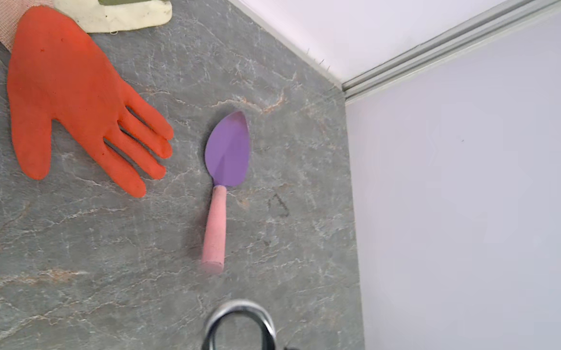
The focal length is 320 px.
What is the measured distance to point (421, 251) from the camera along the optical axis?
0.642m

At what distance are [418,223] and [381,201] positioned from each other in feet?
0.266

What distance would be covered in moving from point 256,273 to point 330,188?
0.832 feet

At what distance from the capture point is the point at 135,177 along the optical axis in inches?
12.10

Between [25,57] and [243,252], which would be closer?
[25,57]

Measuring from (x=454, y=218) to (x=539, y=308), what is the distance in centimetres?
16.3

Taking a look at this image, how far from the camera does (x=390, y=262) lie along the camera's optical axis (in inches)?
26.33

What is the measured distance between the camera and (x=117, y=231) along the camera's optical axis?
0.298 m

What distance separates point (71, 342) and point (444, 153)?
2.146 ft

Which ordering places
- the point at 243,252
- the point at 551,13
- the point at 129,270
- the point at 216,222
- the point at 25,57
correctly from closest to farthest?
the point at 25,57 → the point at 129,270 → the point at 216,222 → the point at 243,252 → the point at 551,13

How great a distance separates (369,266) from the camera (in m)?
0.689

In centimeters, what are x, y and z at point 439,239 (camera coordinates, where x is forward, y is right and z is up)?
(63.0, 27.9, -11.1)

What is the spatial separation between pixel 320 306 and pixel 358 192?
289mm

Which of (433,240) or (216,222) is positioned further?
(433,240)

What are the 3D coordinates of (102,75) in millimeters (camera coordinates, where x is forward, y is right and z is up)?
(296, -175, 91)

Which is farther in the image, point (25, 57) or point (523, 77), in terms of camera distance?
point (523, 77)

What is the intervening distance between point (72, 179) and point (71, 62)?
0.101 meters

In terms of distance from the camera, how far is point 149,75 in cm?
36.9

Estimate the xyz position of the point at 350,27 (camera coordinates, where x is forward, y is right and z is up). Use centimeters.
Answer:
(65.6, 12.6, 26.2)

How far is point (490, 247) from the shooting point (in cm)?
58.5

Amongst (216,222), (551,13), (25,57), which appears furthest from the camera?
(551,13)

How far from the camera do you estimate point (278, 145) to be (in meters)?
0.534

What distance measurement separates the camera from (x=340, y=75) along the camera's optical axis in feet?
2.561
